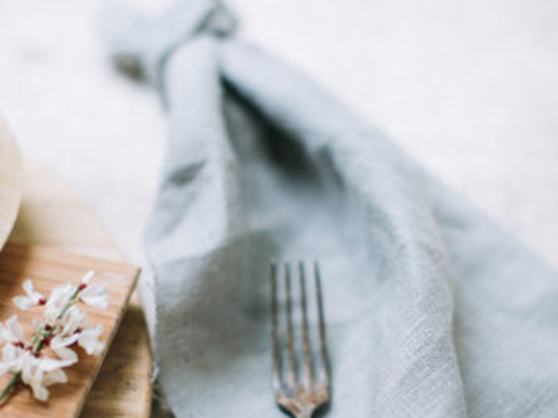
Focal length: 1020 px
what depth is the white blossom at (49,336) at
roughly 385 mm
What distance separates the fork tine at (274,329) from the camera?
roughly 436 mm
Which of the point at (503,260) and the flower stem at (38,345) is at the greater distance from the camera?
the point at (503,260)
